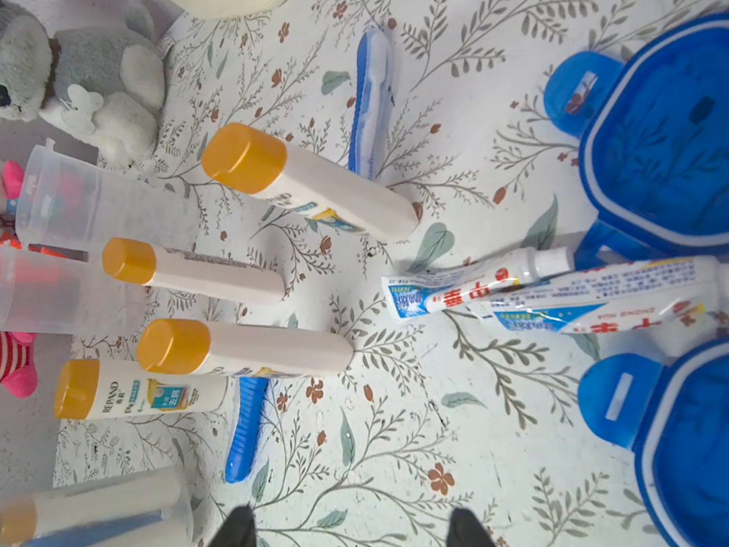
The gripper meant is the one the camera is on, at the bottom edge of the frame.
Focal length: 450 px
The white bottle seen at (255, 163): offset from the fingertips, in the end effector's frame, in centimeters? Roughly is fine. Shift 4cm left, 4cm up and 13cm forward.
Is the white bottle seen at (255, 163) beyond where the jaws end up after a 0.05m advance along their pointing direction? Yes
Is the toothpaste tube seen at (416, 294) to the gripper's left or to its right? Right, as far as I can tell.
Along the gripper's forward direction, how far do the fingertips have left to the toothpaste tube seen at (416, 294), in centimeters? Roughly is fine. 15cm forward.
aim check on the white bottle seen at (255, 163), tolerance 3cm No
